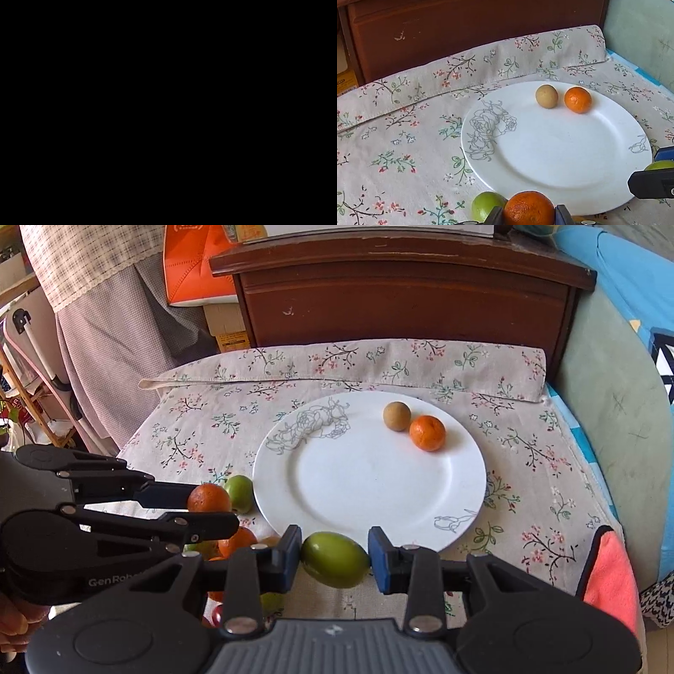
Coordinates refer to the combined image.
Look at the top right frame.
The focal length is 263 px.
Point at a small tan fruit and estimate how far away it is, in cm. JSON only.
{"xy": [547, 95], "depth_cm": 30.4}
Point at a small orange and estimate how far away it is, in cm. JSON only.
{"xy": [577, 100], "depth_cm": 29.8}
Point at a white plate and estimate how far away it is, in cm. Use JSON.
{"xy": [559, 159], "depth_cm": 26.0}
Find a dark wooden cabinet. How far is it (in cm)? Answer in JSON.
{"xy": [475, 11], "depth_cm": 32.0}
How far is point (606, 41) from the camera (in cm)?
49.3
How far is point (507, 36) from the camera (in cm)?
37.7
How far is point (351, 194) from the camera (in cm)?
20.9
